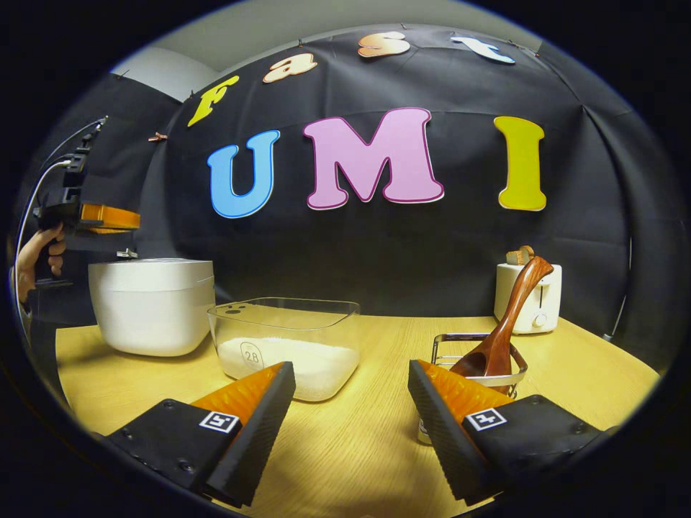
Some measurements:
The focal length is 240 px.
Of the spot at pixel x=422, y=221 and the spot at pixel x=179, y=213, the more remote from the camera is the spot at pixel x=179, y=213.
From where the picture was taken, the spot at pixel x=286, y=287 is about 70.3 centimeters away.
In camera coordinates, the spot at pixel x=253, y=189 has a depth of 64.7 centimeters.
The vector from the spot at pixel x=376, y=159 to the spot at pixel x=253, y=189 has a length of 38.0 centimeters.
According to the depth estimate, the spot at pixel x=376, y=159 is 54.3 centimeters from the camera.
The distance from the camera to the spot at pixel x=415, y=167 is 52.0 centimeters.
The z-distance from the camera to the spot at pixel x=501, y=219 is 49.5 centimeters.
